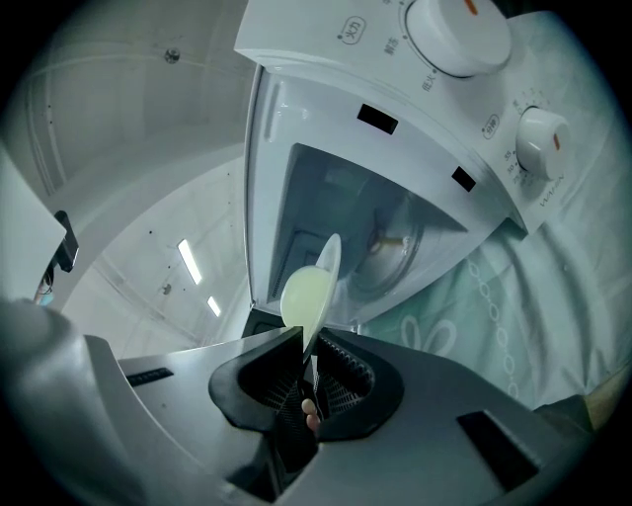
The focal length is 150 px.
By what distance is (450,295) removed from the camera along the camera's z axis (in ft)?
0.41

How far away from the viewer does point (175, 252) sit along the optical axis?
249.1 cm

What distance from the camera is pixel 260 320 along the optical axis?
28.1cm

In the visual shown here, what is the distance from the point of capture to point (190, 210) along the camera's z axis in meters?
2.58

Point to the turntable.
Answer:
(390, 252)
